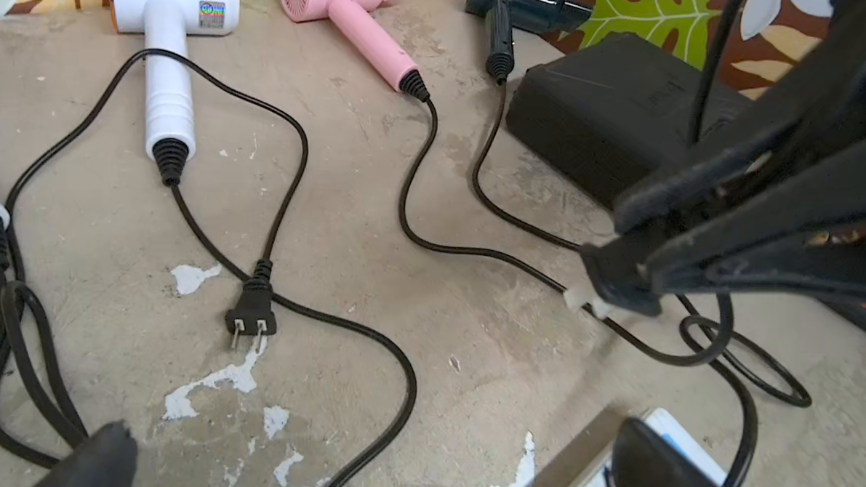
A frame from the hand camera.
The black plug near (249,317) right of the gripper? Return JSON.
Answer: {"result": false}
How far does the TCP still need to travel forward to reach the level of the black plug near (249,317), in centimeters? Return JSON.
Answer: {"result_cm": 14.8}
